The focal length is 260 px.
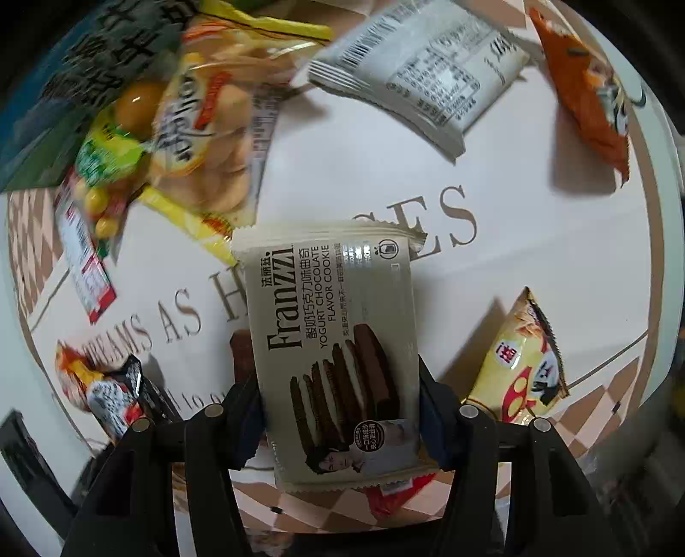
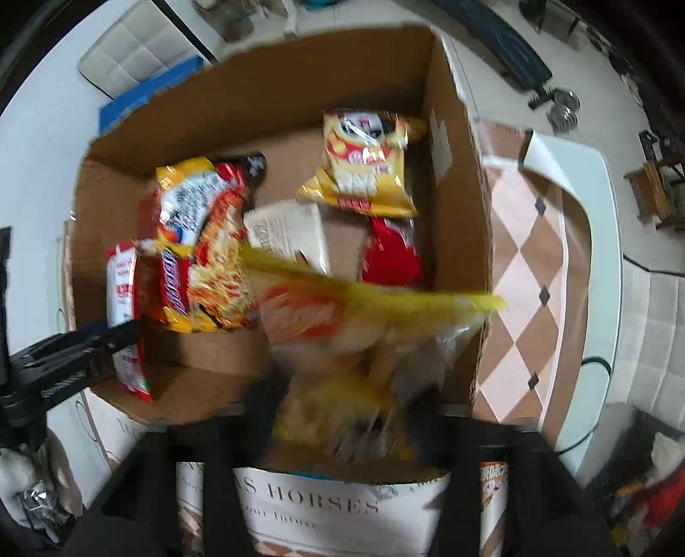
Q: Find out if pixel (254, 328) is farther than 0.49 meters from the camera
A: no
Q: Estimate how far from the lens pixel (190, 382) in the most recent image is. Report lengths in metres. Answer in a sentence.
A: I'd estimate 0.213 meters.
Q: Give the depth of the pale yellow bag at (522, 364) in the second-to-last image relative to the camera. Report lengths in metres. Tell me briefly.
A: About 0.108 meters.
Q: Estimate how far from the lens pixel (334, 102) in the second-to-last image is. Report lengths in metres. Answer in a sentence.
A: That's 0.119 meters.
